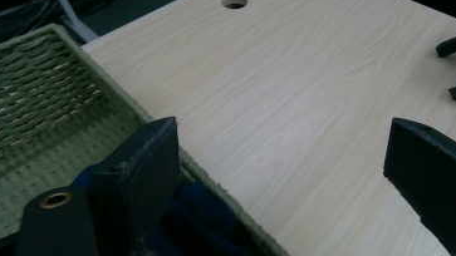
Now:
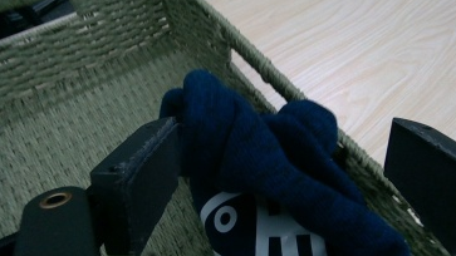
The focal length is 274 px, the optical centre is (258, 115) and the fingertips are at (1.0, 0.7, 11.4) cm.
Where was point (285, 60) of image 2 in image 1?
[220, 111]
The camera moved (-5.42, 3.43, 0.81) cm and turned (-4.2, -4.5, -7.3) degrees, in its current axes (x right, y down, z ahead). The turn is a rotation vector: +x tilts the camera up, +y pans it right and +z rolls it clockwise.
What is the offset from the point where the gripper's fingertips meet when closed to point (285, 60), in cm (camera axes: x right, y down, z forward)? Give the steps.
Match in image 1: (220, 111)
Lens distortion: small
Corrected for the turn = (220, 111) rotated by (4.2, 4.5, 7.3) degrees = (244, 88)
Disparity in x = 244 - 285 = -41 px
Pixels from centre = 244 - 258 = -14 px
Depth = (focal length × move right - pixels from centre × move ahead) / disparity = (274 × (-5.42) - (-14) × 0.81) / (-41) = (-1485.08 - (-11.34)) / (-41) = -1473.74 / (-41) = 35.9 cm
Right of the camera = (x - centre x) × depth / focal length = (285 - 258) × 35.9 / 274 = 3.5 cm
Down from the camera = (y - centre y) × depth / focal length = (60 - 115) × 35.9 / 274 = -7.2 cm
From the fingertips = (right, down, depth) - fingertips = (3.5, -7.2, 35.9) - (1.0, 0.7, 11.4) = (2.5, -7.9, 24.5) cm
Would the fingertips close on that exact spot? no
